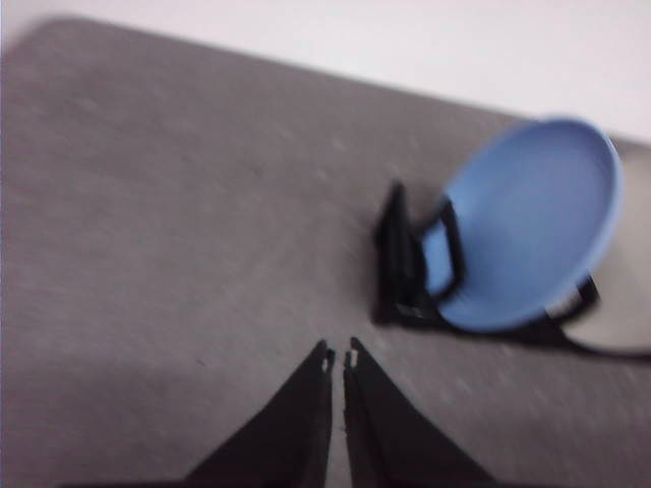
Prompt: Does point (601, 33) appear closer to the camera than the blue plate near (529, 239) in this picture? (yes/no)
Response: No.

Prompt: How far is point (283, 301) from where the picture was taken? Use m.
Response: About 0.416 meters from the camera.

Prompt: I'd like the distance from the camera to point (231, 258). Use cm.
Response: Looks like 43.6 centimeters.

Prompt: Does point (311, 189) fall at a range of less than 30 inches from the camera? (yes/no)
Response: Yes.

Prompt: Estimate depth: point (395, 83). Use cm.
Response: About 75.3 centimeters from the camera.

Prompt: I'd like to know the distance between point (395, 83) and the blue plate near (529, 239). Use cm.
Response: It's about 44.4 centimeters.

